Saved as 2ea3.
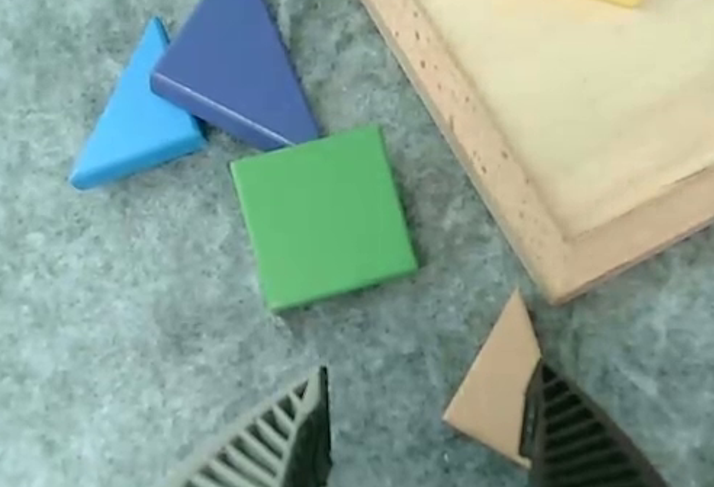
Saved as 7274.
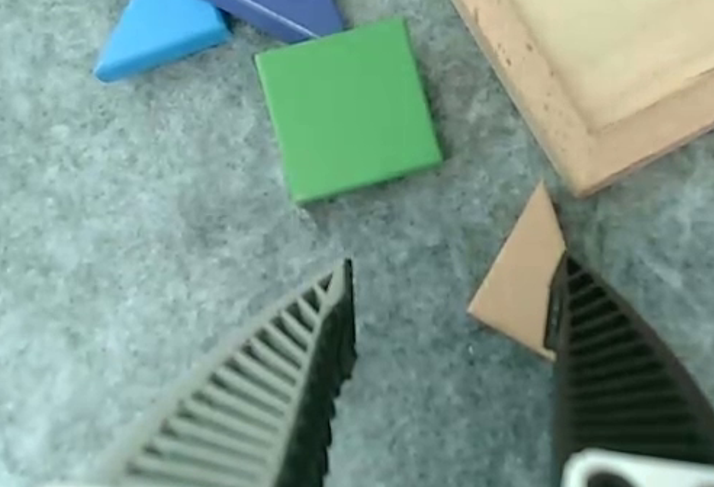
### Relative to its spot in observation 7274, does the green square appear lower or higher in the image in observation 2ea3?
Lower

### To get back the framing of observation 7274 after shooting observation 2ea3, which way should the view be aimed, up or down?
Down

